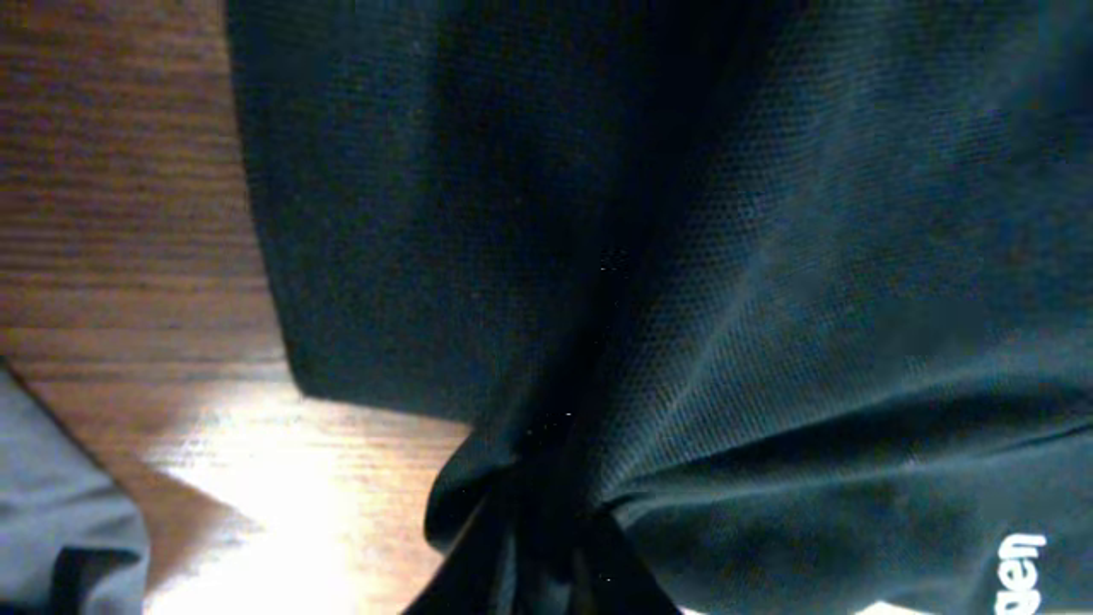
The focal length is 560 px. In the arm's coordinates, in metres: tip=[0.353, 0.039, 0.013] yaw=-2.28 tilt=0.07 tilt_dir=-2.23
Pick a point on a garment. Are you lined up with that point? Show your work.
Garment: pixel (677, 236)
Spot straight below the gripper: (537, 423)
Error right in the image ≈ 0.022 m
Error up in the image ≈ 0.044 m
Image right, in the arm's axes = (cos(yaw), sin(yaw)) = (cos(-2.28), sin(-2.28)) = (-0.651, -0.759)
Image up, in the arm's axes = (-sin(yaw), cos(yaw)) = (0.759, -0.651)
Move = error right × image right + error up × image up = 0.022 × (-0.651, -0.759) + 0.044 × (0.759, -0.651) = (0.019, -0.045) m
New position = tip + move = (0.353, 0.039) + (0.019, -0.045) = (0.372, -0.006) m
Distance to move = √(0.019² + (-0.045)²) = 0.049 m
Lined up (within 0.02 m)? 0.049 ≥ 0.02, so no
